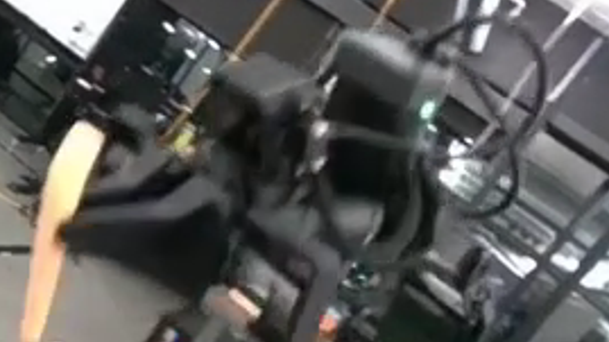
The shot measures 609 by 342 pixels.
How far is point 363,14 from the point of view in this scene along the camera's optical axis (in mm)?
5075

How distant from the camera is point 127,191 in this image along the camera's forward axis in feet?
1.14

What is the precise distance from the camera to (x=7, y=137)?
502.8 centimetres

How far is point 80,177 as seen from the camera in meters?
0.33

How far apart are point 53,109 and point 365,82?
5.18m

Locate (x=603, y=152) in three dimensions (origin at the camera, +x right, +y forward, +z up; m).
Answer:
(1.727, 4.787, 0.085)

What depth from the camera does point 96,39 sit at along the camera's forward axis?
16.825 ft

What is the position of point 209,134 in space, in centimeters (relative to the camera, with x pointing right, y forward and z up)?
(-5.0, 38.2, 1.9)

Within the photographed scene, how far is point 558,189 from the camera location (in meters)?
4.90

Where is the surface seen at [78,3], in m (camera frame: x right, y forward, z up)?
(-1.629, 5.215, 1.205)

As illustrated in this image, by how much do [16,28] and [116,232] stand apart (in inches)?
215.70

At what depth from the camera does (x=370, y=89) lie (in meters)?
0.40

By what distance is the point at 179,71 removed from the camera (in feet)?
16.55

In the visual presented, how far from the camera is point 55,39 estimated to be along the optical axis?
515.7 centimetres

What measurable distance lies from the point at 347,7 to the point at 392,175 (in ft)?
15.73
